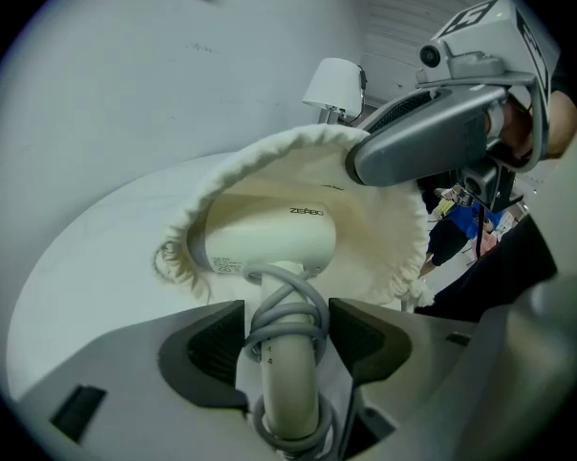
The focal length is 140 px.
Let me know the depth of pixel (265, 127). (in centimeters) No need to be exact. 53 centimeters
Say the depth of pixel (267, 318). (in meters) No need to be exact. 0.07 meters
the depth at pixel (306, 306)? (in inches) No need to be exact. 3 inches
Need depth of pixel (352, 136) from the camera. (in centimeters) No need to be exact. 7 centimeters
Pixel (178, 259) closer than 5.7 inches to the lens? Yes
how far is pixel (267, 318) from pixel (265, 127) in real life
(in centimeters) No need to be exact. 67 centimeters
